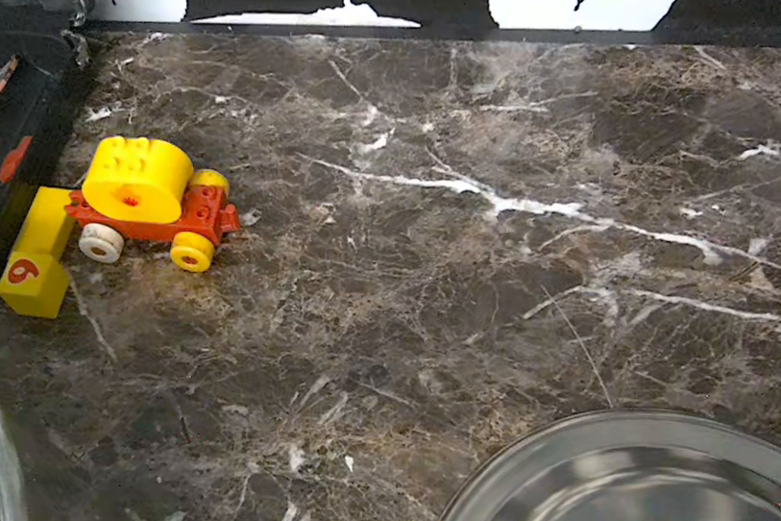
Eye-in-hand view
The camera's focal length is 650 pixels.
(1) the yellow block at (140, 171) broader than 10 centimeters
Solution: no
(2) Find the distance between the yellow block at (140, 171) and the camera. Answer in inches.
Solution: 15.3
